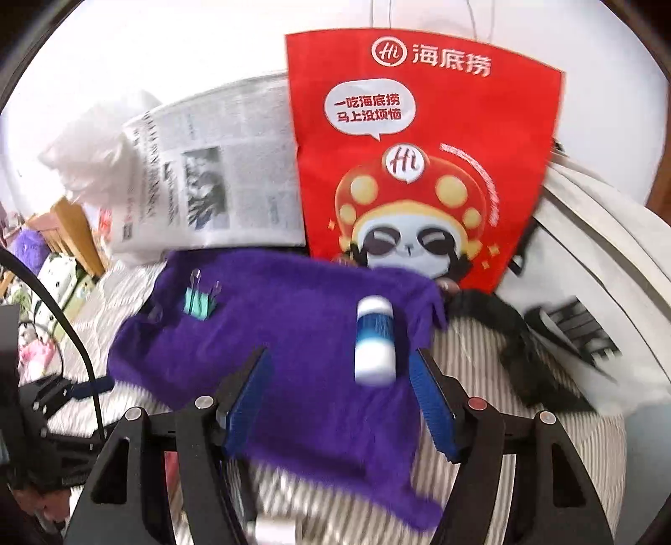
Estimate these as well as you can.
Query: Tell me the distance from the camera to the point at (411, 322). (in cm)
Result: Its depth is about 24.9 cm.
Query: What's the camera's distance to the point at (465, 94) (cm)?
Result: About 14.0 cm.
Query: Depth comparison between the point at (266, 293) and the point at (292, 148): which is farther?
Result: It's the point at (266, 293).
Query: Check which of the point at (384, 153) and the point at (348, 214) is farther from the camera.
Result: The point at (348, 214), I'd say.
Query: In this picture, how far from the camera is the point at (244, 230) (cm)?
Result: 29.0 cm or so.
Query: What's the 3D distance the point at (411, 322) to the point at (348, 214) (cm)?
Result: Best guess: 12.4 cm.
